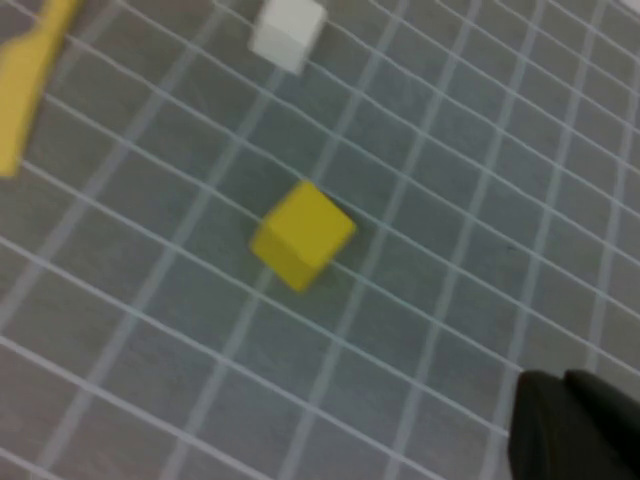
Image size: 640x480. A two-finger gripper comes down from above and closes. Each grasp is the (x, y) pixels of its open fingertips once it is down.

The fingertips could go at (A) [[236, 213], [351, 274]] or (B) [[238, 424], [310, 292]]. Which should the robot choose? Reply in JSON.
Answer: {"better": "A", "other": "finger_hits_object"}

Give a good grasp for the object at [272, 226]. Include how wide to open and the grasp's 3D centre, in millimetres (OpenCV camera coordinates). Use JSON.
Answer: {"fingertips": [[254, 207], [335, 281]], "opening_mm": 58, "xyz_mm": [-12, -5, 321]}

